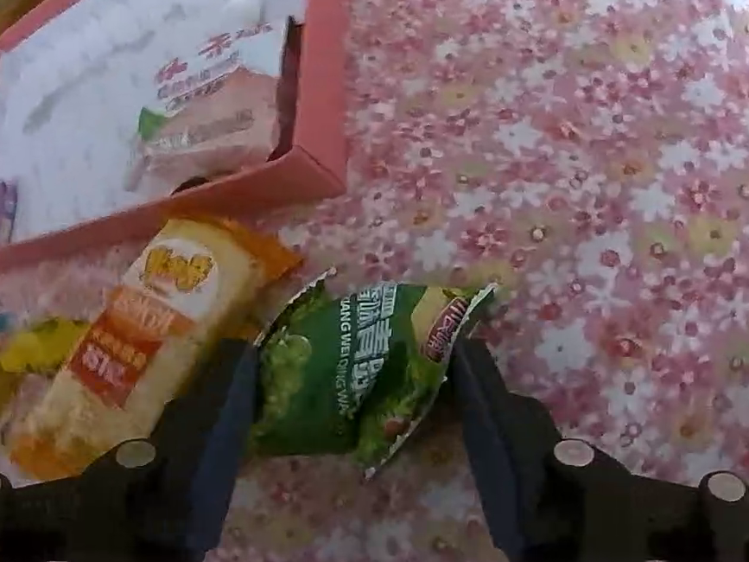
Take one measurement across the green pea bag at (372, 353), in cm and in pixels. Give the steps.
Physical size ≈ 4.2 cm
Edge pixels: (360, 465), (380, 283)
Size in pixels = √((380 - 360)² + (465 - 283)²) = 183 px
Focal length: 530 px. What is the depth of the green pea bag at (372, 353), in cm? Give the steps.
Depth = focal length · physical size / size in pixels = 530 · 4.2 / 183 = 12.2 cm
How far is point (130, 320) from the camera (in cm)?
14.1
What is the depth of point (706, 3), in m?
0.14
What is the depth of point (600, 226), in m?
0.13
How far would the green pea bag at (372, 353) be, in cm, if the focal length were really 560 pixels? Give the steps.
Depth = focal length · physical size / size in pixels = 560 · 4.2 / 183 = 12.9 cm
